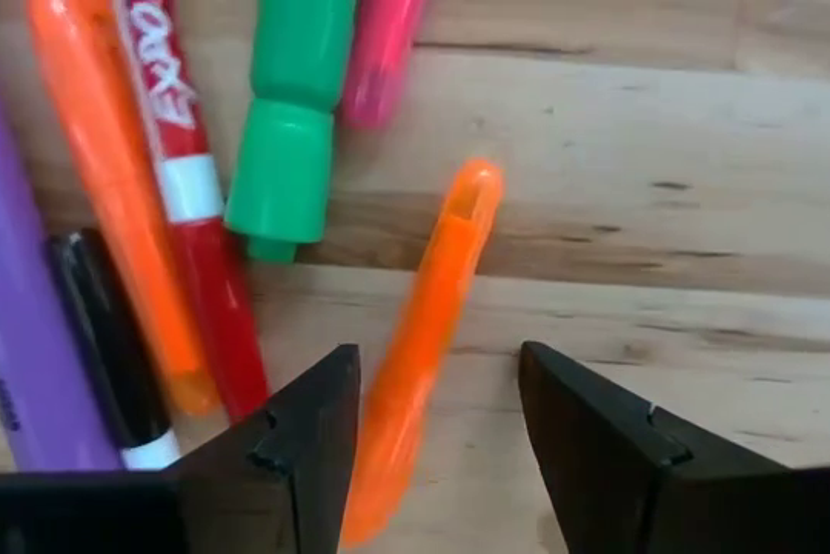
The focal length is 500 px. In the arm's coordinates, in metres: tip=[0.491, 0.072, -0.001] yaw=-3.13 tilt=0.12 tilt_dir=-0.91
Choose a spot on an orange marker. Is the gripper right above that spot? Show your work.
Orange marker: pixel (391, 436)
Where the gripper would land: (445, 361)
Error right in the image ≈ -0.011 m
Error up in the image ≈ -0.015 m
Image right, in the arm's axes = (cos(yaw), sin(yaw)) = (cos(-3.13), sin(-3.13)) = (-1.000, -0.012)
Image up, in the arm's axes = (-sin(yaw), cos(yaw)) = (0.012, -1.000)
Move = error right × image right + error up × image up = -0.011 × (-1.000, -0.012) + (-0.015) × (0.012, -1.000) = (0.011, 0.015) m
Goal = tip + move = (0.491, 0.072) + (0.011, 0.015) = (0.502, 0.087) m
Distance to move = √(0.011² + 0.015²) = 0.019 m
Lined up (within 0.02 m)? 0.019 < 0.02, so yes
